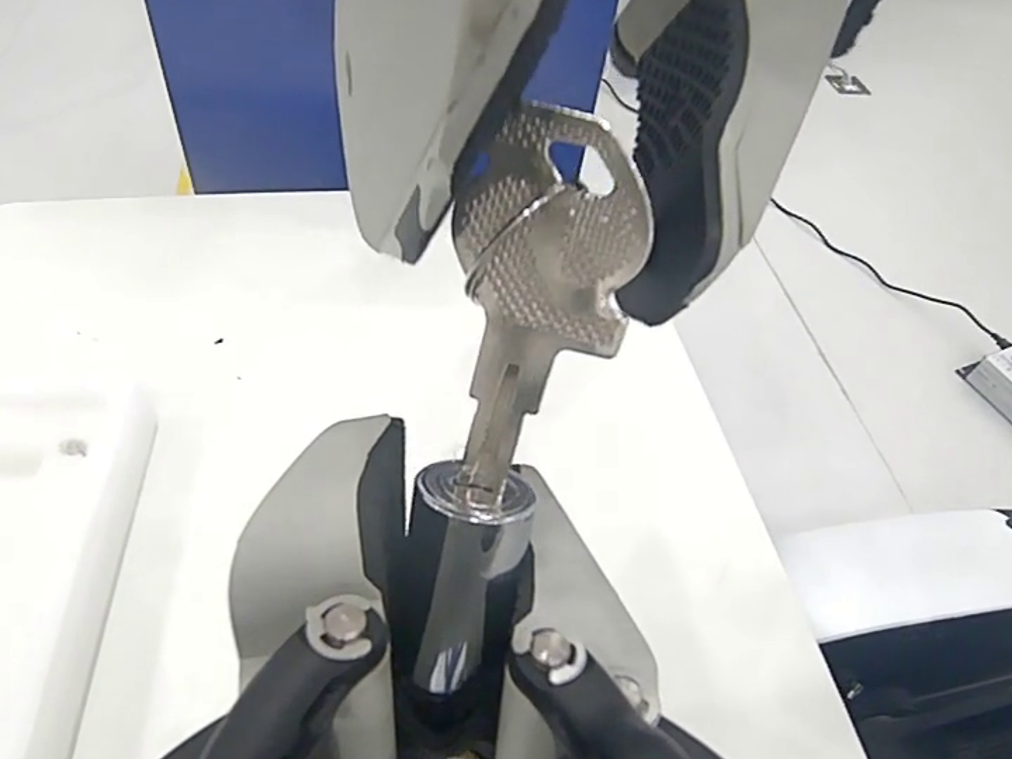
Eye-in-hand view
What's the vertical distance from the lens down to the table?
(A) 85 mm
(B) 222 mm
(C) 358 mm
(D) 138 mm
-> (C) 358 mm
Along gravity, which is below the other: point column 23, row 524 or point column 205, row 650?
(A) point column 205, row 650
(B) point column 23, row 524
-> (A) point column 205, row 650
